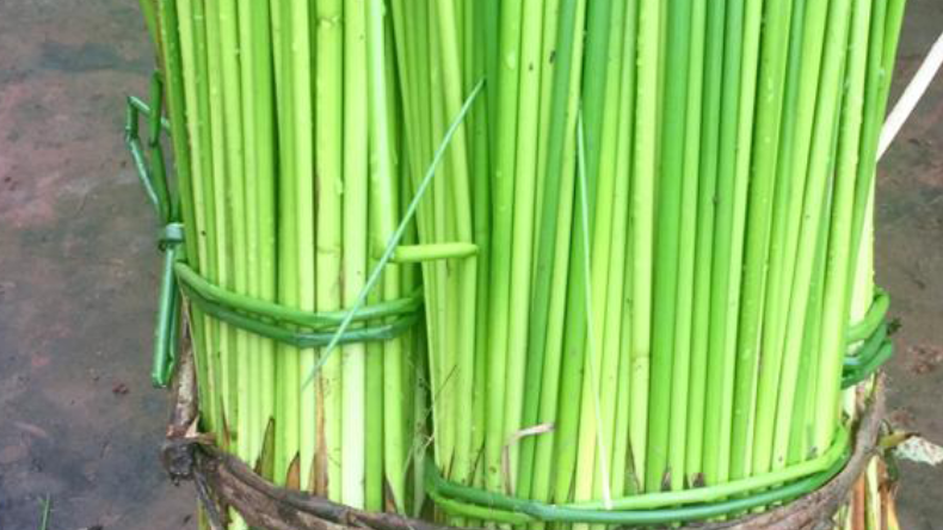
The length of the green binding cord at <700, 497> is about 14.0 centimeters.
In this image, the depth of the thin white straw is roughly 84.9 centimeters.
